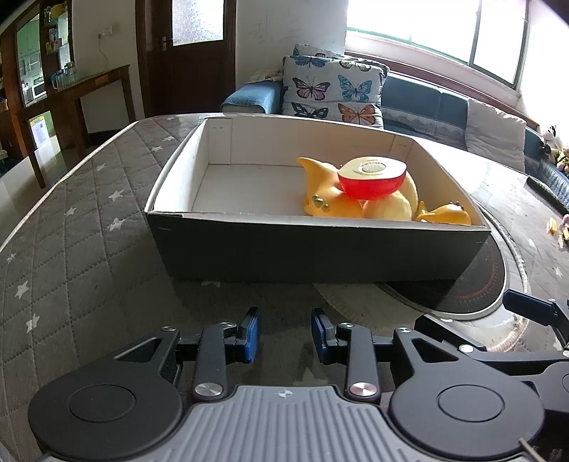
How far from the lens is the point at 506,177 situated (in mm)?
455

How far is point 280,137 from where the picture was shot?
309 millimetres

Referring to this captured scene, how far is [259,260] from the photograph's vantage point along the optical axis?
18.9cm

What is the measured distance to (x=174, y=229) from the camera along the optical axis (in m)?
0.17

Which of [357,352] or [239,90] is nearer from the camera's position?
[357,352]

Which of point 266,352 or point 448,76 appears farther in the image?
point 448,76

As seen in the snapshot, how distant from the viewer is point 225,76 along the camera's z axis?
169.3 cm

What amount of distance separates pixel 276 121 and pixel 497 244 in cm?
33.7

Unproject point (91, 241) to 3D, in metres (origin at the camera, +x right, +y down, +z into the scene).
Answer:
(-0.219, -0.010, 0.238)

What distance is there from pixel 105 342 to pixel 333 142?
33.0 centimetres

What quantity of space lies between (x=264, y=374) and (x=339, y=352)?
0.264 ft

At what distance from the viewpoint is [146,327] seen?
0.18 meters

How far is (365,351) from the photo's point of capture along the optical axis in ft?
0.27

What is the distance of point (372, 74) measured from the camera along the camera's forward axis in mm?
1274

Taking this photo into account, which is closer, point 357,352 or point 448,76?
point 357,352

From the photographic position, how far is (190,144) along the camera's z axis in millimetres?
241

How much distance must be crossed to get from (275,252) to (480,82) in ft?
9.73

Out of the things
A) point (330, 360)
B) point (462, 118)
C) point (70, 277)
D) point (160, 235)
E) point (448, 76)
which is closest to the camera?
point (330, 360)

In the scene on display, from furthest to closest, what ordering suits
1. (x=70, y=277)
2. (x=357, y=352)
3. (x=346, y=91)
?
(x=346, y=91), (x=70, y=277), (x=357, y=352)

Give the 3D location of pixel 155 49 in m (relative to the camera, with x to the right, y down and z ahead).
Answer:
(-1.132, -1.731, 1.567)

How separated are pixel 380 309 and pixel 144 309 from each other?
0.19 metres

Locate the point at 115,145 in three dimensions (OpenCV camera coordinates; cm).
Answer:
(-35.1, -21.5, 42.7)

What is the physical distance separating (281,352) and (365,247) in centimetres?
9.5
